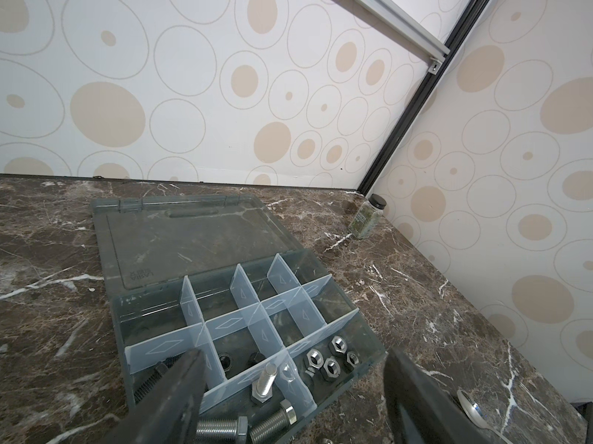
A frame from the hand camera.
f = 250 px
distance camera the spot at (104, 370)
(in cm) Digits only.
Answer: 25.4
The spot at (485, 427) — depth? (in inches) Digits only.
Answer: 15.0
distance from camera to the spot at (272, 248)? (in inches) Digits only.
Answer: 19.2
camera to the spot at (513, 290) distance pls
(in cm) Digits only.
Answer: 62.9
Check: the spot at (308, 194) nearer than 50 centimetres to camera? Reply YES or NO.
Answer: NO
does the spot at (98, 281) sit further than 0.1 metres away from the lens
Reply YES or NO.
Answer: YES
